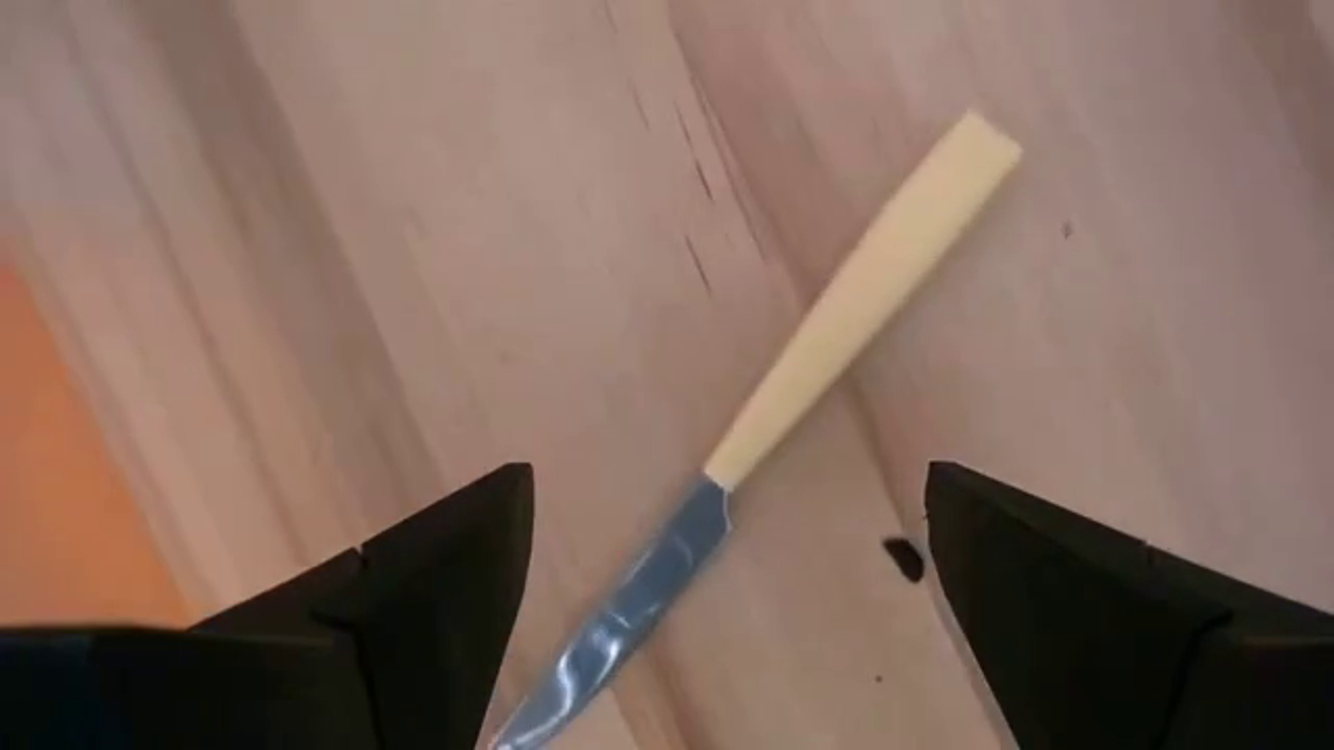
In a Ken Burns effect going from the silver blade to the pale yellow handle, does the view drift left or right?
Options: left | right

right

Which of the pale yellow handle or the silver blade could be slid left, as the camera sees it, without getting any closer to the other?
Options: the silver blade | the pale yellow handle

the silver blade

